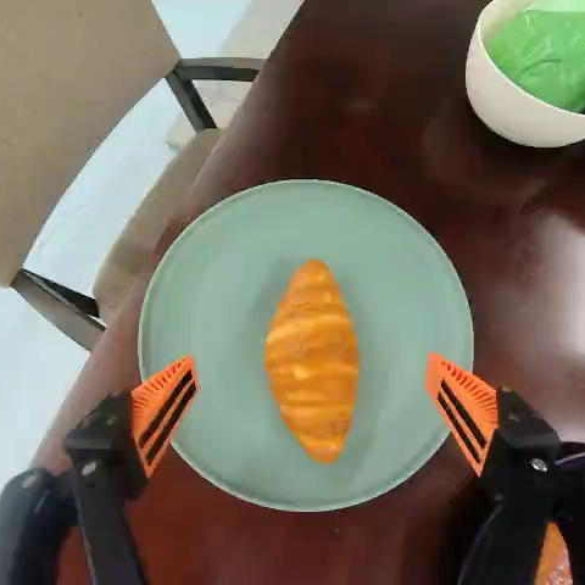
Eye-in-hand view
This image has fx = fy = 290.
Suppose the picture is shown in a mirror. Does the green plate @ (404, 268) then appear on the left? Format: JSON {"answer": "yes"}
Which would take fewer copies to span the length of a table: the green plate @ (404, 268) or the croissant? Format: JSON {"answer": "the green plate"}
Which would you need a bigger bag to carry, the croissant or the green plate @ (404, 268)? Format: JSON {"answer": "the green plate"}
